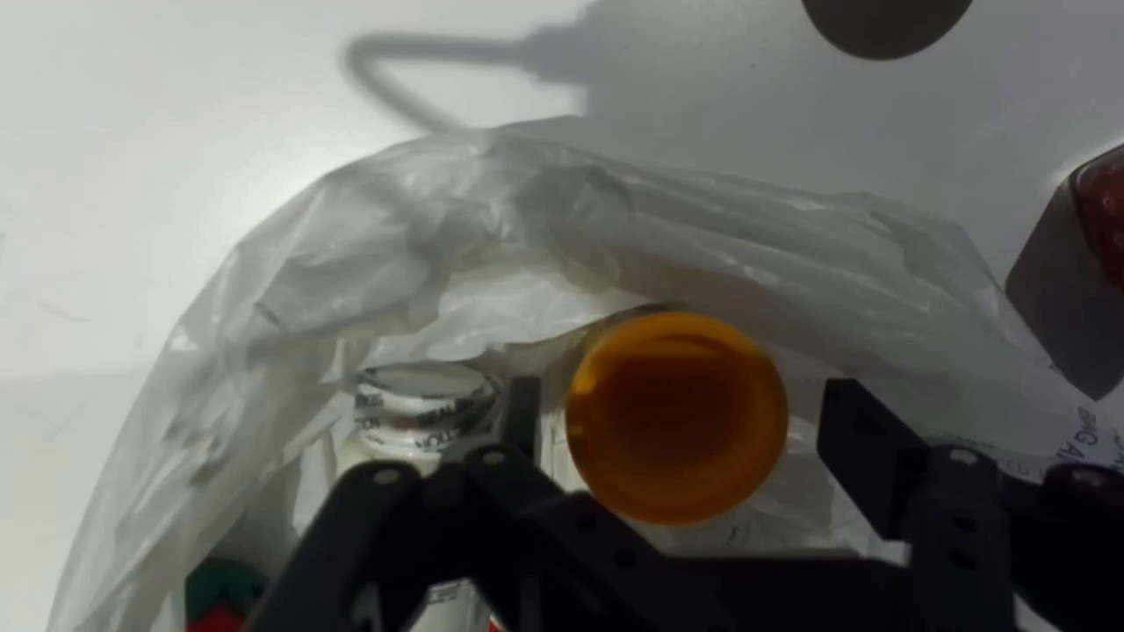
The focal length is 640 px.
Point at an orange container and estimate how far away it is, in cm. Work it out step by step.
Location: (676, 420)
Edges: (565, 436), (786, 399)
Size in the image = √((786 - 565)² + (436 - 399)²) = 224 px
Physical size ≈ 5.0 cm
Distance = focal length · physical size / size in the image = 640 · 5.0 / 224 = 14.3 cm
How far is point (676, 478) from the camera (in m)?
0.15
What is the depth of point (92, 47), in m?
0.17
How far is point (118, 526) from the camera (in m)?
0.14
